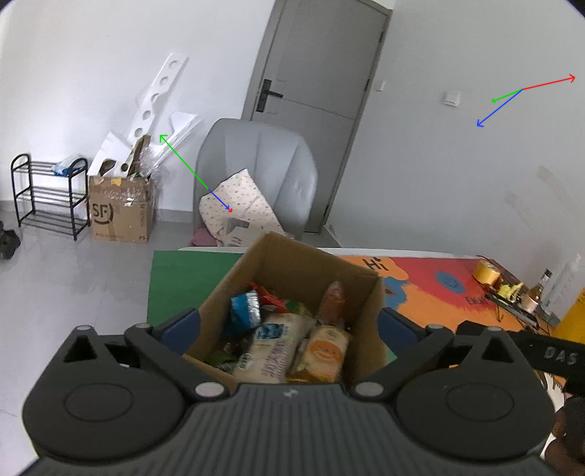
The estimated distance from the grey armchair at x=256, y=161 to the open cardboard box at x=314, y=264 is 80.1 cm.
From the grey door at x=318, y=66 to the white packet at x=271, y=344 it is 193.7 cm.
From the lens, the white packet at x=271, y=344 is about 23.5 cm away.
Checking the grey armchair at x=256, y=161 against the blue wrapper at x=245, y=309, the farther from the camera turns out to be the grey armchair.
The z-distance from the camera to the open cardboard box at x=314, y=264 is 33.1 cm.
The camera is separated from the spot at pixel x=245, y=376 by 19.2 cm.
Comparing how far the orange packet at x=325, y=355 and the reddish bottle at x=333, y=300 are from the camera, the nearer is the orange packet.
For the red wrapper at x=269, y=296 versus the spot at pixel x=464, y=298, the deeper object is the spot at pixel x=464, y=298.
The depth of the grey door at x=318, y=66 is 161.3 cm.
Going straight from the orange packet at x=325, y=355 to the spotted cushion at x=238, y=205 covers 79.9 cm.
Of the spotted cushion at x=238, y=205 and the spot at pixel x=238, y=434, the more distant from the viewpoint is the spotted cushion at x=238, y=205.
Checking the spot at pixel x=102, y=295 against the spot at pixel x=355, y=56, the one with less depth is the spot at pixel x=102, y=295.
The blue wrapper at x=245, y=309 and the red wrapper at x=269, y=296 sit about 4.3 cm from each other.
